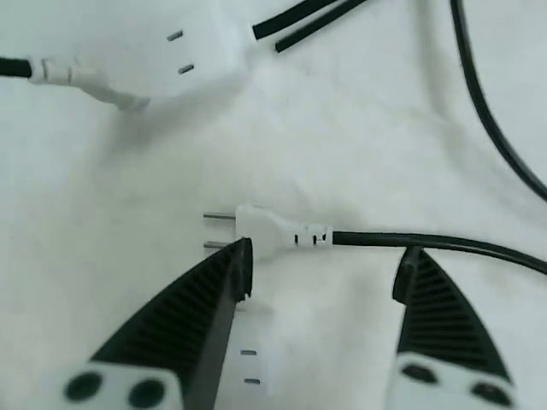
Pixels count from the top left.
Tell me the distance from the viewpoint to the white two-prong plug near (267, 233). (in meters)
0.163 m, roughly.
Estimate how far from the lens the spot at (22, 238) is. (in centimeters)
19.6 cm from the camera.
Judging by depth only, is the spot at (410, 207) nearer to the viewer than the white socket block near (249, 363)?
yep
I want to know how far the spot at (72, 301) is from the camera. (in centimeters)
It's roughly 19.4 cm from the lens.
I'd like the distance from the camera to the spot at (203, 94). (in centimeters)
I'd estimate 16.2 cm.
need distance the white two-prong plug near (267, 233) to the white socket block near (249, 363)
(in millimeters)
61 mm or so.
